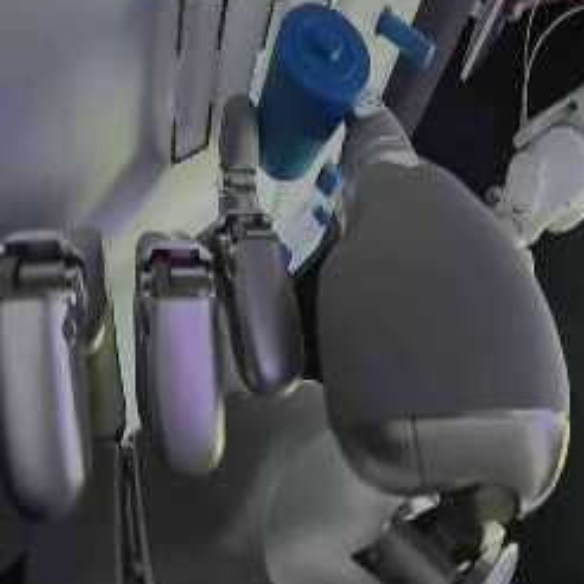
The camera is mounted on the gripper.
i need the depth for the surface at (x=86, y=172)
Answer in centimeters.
About 9.8 cm
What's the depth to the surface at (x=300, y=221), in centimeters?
About 32.8 cm
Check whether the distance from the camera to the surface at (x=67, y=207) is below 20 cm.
Yes
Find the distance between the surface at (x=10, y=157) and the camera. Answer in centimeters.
About 7.1 cm
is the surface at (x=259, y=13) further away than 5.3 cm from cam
Yes
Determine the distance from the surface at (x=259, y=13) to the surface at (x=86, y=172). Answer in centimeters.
About 7.9 cm
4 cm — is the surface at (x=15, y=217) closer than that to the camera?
No
